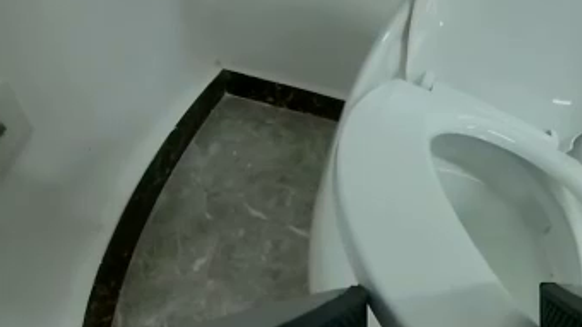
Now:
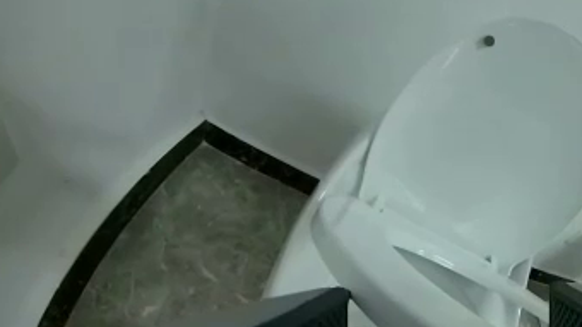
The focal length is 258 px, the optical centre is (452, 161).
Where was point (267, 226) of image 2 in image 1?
[308, 158]
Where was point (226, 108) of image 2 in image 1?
[243, 52]
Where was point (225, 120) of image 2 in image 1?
[243, 65]
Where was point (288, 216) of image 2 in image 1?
[326, 144]
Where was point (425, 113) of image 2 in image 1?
out of view
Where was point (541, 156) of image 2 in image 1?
out of view
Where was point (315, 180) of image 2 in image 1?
[347, 105]
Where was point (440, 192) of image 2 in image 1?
[490, 60]
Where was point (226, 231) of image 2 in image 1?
[267, 170]
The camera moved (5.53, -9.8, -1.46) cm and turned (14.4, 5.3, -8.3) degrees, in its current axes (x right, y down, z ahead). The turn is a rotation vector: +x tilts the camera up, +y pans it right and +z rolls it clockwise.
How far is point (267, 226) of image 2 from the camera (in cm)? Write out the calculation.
Same point in image 1: (308, 158)
Lens distortion: too large to triangulate
Depth by eye ≈ 64.8 cm
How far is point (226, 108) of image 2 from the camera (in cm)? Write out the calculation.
Same point in image 1: (243, 52)
Lens distortion: too large to triangulate
Depth by eye ≈ 61.9 cm
